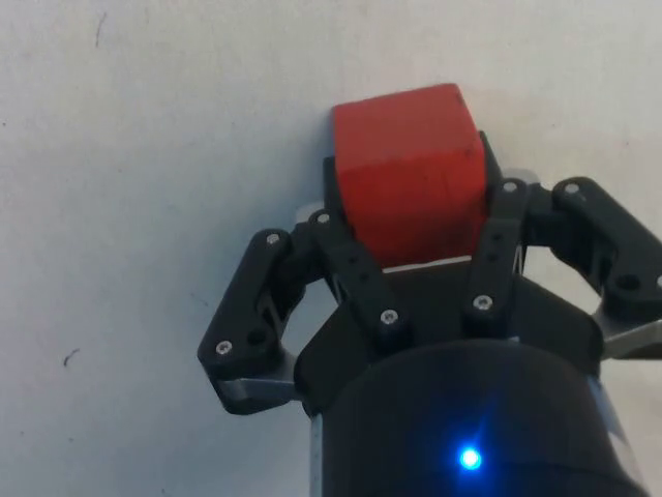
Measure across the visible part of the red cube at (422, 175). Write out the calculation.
True span ≈ 4.7 cm
Opposite edges: (339, 190), (485, 164)
Apparent span = √((485 − 339)² + (190 − 164)²) = 148 px
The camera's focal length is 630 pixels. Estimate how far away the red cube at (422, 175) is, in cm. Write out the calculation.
Distance from the camera = focal length × true span / apparent span = 630 × 4.7 / 148 = 20.0 cm
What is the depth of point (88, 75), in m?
0.23
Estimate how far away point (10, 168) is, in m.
0.26
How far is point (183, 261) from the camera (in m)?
0.29
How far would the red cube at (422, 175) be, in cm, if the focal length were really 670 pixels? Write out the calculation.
Distance from the camera = focal length × true span / apparent span = 670 × 4.7 / 148 = 21.3 cm
